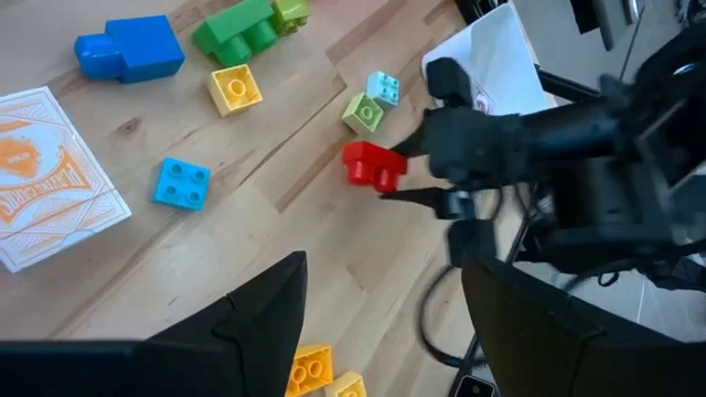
Euclidean the picture card at (44,176)–pixel (256,365) (millimeters):
224
the picture card at (44,176) depth estimate (millimeters):
209
pixel (449,372) distance from viewpoint (millimeters):
450
pixel (23,158) depth estimate (millimeters):
204
farther from lens, pixel (256,365) or pixel (138,211):
pixel (138,211)
pixel (126,264) observed depth (millimeters):
247
